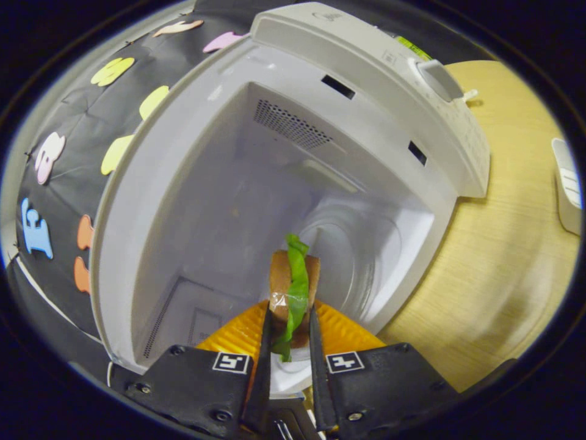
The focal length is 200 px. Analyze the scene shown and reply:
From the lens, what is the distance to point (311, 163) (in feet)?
0.624

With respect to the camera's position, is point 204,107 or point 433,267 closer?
point 204,107

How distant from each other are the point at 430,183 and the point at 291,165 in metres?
0.162

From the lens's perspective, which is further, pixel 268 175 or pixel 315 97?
pixel 268 175

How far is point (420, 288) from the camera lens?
0.155 meters

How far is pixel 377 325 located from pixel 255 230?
0.273 m

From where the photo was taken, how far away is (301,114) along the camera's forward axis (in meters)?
0.102

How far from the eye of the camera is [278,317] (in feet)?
0.379

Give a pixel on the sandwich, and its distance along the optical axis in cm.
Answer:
(293, 293), 12.3 cm

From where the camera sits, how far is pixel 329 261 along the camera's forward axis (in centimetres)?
23.9

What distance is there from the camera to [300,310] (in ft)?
0.381

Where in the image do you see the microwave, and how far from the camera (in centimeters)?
[282, 140], 15.9 centimeters

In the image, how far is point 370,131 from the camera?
0.105 meters

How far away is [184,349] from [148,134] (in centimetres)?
12.4

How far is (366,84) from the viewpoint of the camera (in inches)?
3.52

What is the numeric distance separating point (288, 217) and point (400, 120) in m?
0.285

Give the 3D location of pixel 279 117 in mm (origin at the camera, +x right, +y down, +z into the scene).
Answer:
(-8, -80, 117)

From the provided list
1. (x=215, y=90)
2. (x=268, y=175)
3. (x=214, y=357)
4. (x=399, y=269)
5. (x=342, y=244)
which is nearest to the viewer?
(x=214, y=357)

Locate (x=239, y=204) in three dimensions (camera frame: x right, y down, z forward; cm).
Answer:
(-9.4, -3.1, 33.5)
